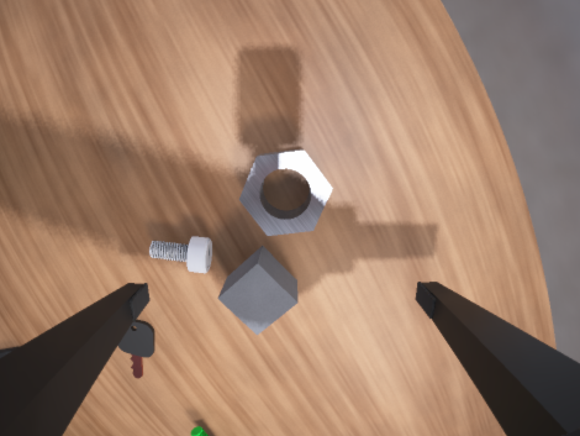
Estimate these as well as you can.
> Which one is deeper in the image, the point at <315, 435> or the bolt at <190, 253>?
The point at <315, 435>.
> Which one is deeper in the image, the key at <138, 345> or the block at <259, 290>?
The key.
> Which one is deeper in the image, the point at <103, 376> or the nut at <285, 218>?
The point at <103, 376>.
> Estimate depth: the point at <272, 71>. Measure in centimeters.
About 17.6 cm.
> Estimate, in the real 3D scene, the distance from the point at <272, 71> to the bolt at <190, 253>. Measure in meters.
About 0.102 m.
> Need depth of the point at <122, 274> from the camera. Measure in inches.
About 8.0 in.
